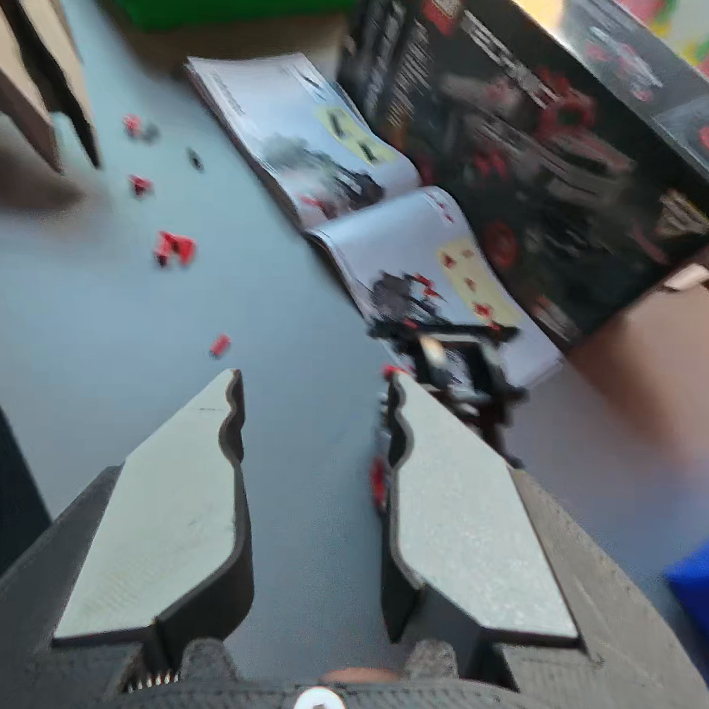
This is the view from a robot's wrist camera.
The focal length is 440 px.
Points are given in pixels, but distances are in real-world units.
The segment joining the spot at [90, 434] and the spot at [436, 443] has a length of 22.5 centimetres.
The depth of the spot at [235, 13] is 47.6 centimetres.
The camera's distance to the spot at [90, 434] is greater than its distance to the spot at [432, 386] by 3.6 centimetres.
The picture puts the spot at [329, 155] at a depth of 40.3 centimetres.
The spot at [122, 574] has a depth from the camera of 6.3 centimetres.
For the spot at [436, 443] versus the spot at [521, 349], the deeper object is the spot at [521, 349].
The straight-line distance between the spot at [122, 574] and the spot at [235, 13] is 55.7 centimetres.
